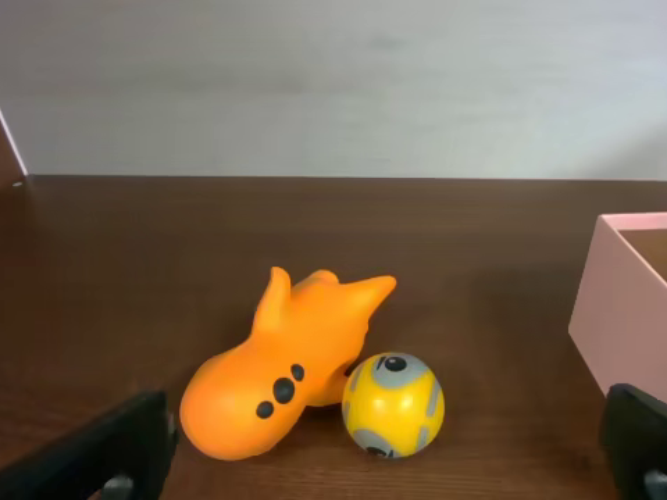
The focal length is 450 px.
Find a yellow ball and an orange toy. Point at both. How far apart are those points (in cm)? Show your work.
Yellow ball: pixel (392, 402), depth ≈ 23.5 cm
Orange toy: pixel (277, 375), depth ≈ 24.9 cm
Difference in the image plane ≈ 6.4 cm
Depth difference = 24.9 - 23.5 = 1.4 cm
Total distance = sqrt(difference in the image plane^2 + depth difference^2) = sqrt(6.4^2 + 1.4^2) = 6.6 cm
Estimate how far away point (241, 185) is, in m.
0.598
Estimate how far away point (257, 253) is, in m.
0.455
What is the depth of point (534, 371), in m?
0.320
